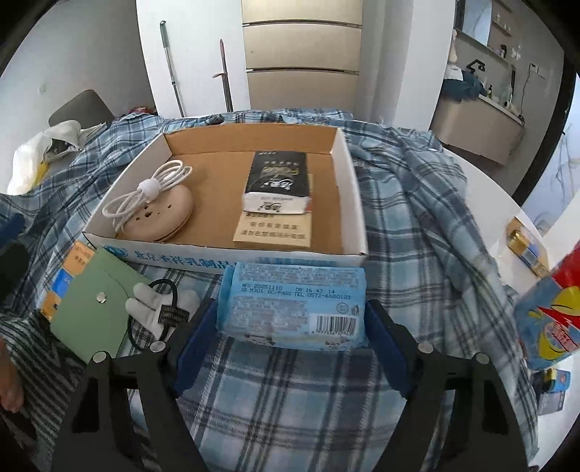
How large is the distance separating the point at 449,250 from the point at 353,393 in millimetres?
135

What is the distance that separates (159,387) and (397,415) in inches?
5.55

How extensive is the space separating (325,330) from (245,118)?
0.332 m

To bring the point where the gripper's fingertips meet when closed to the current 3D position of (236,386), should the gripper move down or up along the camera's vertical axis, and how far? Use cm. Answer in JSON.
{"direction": "down", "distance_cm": 5.5}

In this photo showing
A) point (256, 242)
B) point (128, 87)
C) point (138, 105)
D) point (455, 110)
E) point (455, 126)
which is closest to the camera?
point (256, 242)

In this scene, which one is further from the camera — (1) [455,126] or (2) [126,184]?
(1) [455,126]

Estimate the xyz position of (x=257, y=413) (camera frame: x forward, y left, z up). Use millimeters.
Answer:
(107, 20, -106)

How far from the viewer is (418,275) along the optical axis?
0.162 metres

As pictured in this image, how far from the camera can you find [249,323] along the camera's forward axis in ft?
0.324

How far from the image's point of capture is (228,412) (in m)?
0.106

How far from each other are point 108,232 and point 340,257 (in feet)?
0.720

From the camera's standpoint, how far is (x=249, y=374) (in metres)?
0.124

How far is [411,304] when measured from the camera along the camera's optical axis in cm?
14.9

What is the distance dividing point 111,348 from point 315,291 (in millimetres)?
159

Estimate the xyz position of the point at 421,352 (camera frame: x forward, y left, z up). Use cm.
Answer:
(6.6, -5.0, -4.2)

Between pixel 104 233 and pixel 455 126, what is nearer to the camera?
pixel 104 233

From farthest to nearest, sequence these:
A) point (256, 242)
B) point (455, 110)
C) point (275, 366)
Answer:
point (455, 110)
point (256, 242)
point (275, 366)

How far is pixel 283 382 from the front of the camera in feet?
0.396

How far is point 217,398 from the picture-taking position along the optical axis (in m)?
0.112

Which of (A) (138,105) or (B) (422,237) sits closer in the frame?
(B) (422,237)

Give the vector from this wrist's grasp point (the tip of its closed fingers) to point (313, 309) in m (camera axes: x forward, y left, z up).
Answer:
(-0.030, -0.010, 0.006)

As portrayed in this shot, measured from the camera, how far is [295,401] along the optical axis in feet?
0.370

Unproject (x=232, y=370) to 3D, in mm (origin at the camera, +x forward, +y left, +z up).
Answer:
(125, 37, -83)

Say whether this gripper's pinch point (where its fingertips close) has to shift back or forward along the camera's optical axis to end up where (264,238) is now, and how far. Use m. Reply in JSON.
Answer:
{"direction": "forward", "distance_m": 0.028}

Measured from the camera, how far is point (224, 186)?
22.8 cm

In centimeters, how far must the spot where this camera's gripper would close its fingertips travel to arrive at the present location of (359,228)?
6.4

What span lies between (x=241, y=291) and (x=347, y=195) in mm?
123
